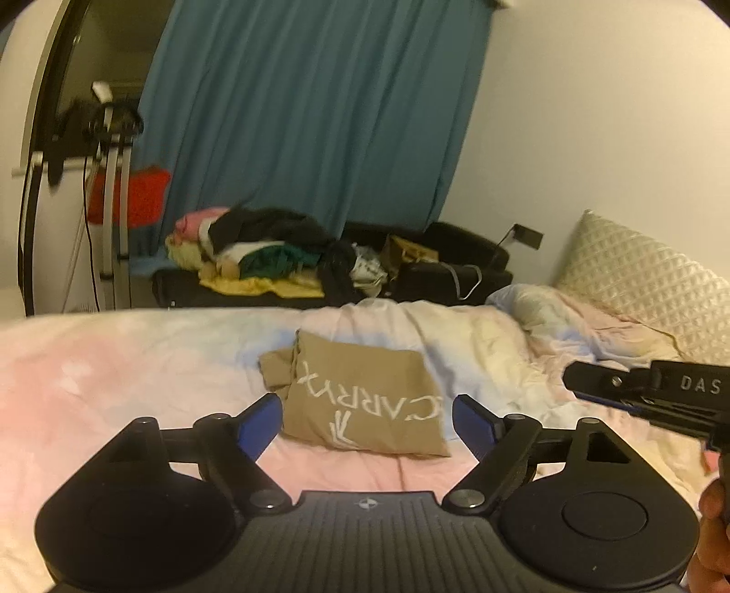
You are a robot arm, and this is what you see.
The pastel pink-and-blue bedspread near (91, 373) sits 36 cm from the camera.
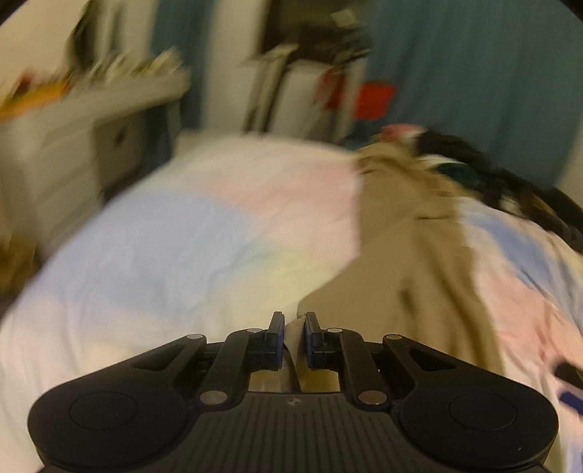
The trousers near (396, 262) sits 35 cm from the camera.
